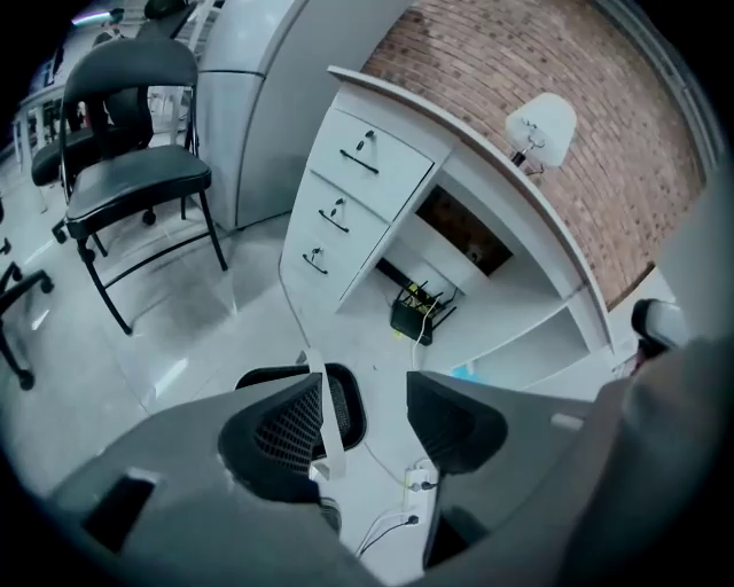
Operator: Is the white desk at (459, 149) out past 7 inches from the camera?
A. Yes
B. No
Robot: A
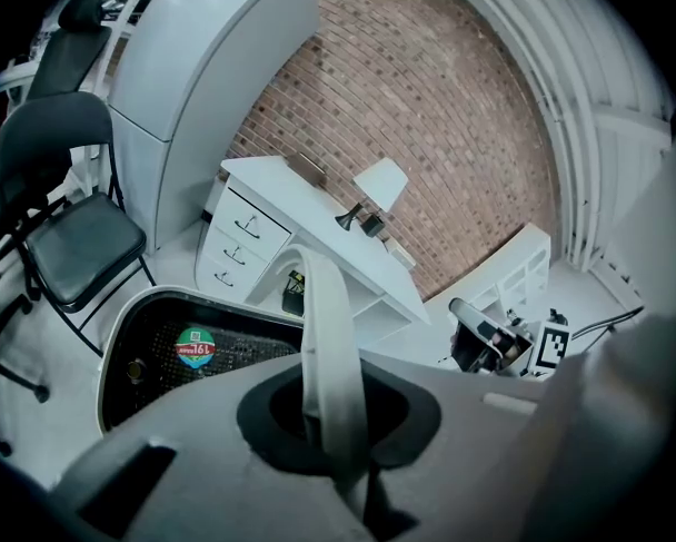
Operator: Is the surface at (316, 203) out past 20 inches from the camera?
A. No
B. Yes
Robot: B
